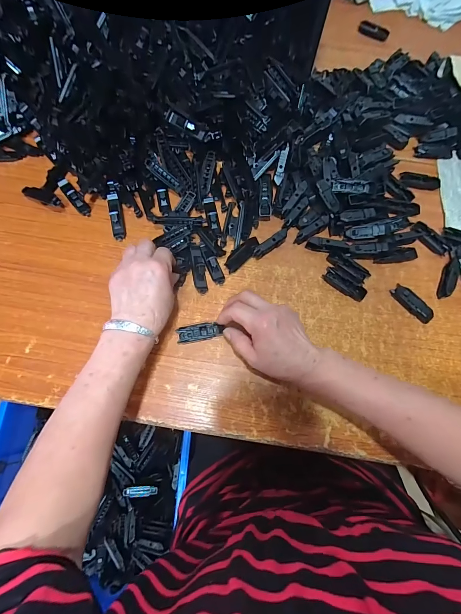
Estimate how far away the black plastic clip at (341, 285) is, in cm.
44.7
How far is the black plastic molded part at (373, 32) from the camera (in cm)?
63.1
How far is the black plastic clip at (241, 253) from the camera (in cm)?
45.5
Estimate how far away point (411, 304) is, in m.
0.430
